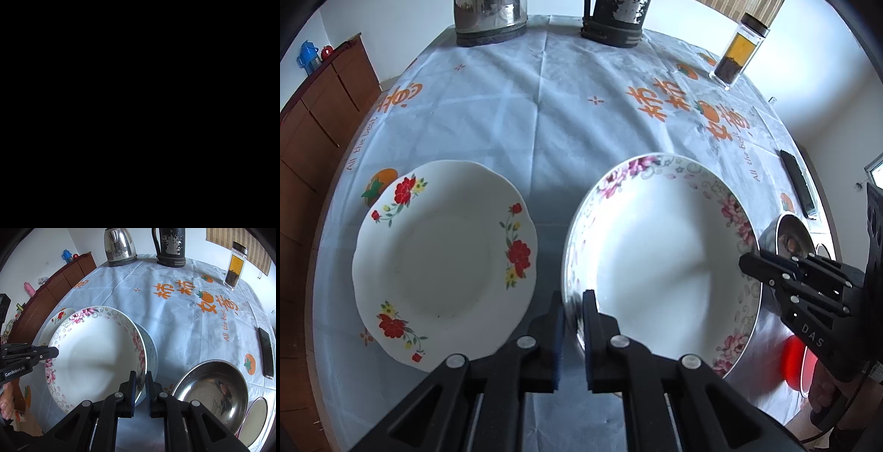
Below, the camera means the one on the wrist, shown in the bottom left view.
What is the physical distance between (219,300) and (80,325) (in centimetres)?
36.8

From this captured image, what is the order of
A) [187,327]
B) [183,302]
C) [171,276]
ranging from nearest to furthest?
[187,327] → [183,302] → [171,276]

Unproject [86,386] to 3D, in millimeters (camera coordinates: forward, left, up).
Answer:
(145, 84, -63)

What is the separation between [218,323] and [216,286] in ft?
0.660

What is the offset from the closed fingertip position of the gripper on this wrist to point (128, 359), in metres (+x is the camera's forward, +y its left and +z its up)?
(0.017, 0.016, 0.019)

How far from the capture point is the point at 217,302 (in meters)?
0.227

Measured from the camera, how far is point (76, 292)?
356mm

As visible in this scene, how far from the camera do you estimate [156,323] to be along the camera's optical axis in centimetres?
21.7

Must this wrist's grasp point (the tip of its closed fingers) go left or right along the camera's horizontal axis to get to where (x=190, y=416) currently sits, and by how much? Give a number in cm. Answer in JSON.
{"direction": "right", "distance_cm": 3.5}

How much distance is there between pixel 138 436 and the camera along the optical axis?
0.417 feet

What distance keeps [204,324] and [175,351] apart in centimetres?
10.0

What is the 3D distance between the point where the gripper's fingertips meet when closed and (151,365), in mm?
31

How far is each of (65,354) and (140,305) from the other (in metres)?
0.199

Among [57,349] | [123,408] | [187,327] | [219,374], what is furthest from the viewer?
[187,327]

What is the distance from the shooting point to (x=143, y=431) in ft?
0.427

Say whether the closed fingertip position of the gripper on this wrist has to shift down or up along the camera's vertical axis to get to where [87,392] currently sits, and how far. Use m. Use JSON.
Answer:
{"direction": "down", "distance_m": 0.036}

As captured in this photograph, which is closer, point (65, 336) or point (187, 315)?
point (65, 336)

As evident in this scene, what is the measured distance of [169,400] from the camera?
0.228ft

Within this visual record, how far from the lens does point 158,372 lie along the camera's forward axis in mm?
173

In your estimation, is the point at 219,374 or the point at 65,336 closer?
the point at 219,374

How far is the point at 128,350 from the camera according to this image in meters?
0.149

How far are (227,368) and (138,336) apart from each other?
130mm

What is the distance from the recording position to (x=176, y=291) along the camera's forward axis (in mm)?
259

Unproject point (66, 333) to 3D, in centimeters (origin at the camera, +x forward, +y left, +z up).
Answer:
(15.6, 13.0, 2.3)

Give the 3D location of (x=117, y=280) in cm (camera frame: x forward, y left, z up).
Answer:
(33.0, 7.9, 24.3)

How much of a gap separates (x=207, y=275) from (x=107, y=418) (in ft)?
1.724

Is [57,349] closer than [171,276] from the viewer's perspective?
Yes
